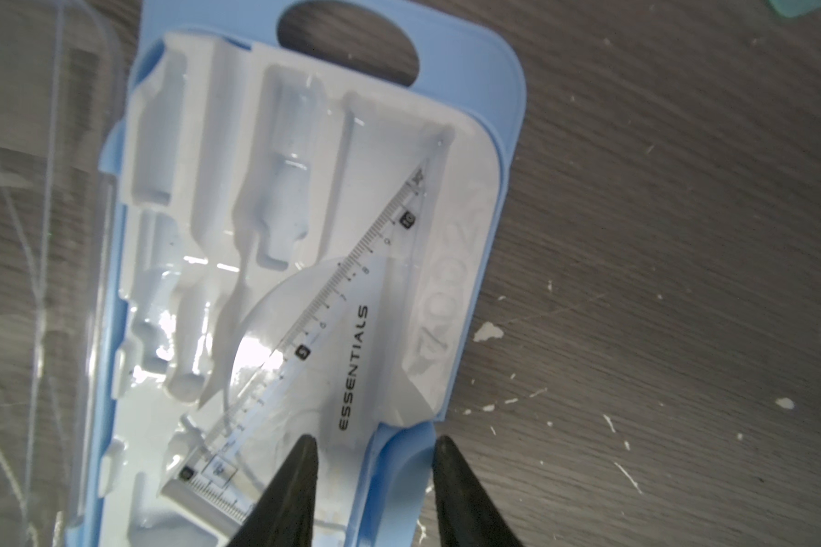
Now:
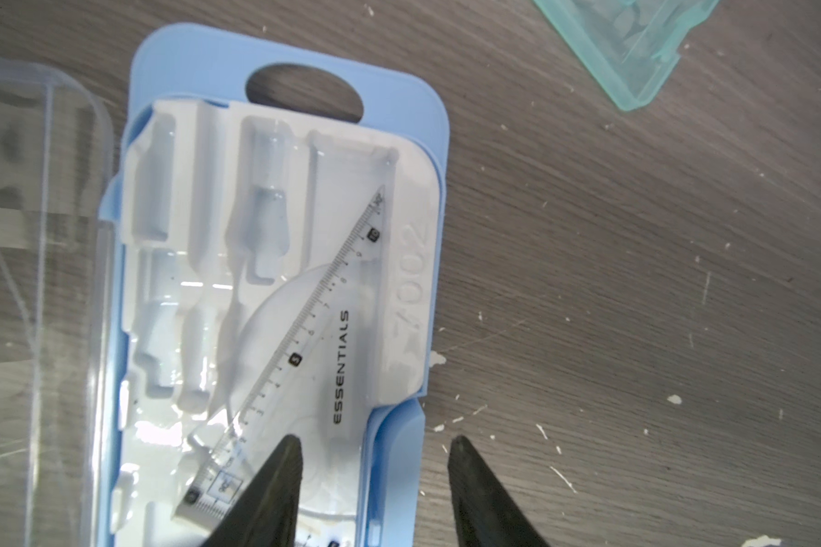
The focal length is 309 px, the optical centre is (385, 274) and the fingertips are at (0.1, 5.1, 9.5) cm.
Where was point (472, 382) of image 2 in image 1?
[532, 361]
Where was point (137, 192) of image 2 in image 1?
[140, 145]
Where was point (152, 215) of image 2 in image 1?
[154, 173]
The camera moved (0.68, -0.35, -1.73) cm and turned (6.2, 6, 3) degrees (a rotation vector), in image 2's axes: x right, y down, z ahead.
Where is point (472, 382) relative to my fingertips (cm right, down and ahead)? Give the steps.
In image 1: (532, 361)
Lens distortion: small
Corrected for the turn = (532, 361) rotated by (-6.2, -6, -3) degrees = (503, 387)
Disparity in x = 503 - 472 = 31 px
Pixels from centre = 503 - 385 = 118 px
Depth = (focal length × move right - pixels from centre × move ahead) / disparity = (309 × 0.68 - 118 × (-1.73)) / 31 = (210.12 - (-204.14)) / 31 = 414.26 / 31 = 13.4 cm
Right of the camera ≈ 3.8 cm
Down from the camera ≈ 4.4 cm
From the fingertips = (right, down, depth) - fingertips = (3.8, 4.4, 13.4) - (0.1, 5.1, 9.5) = (3.7, -0.7, 3.9) cm
If I closed now, would that point be between the fingertips? no
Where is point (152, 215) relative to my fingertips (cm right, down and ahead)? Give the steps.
In image 1: (154, 173)
Lens distortion: small, but non-square pixels can throw off triangulation
Depth by eye ≈ 9.1 cm
Right of the camera = (x - centre x) × depth / focal length = (152 - 385) × 9.1 / 309 = -6.9 cm
Down from the camera = (y - centre y) × depth / focal length = (215 - 274) × 9.1 / 309 = -1.7 cm
From the fingertips = (right, down, depth) - fingertips = (-6.9, -1.7, 9.1) - (0.1, 5.1, 9.5) = (-7.0, -6.8, -0.4) cm
If I closed now, would that point be between the fingertips? no
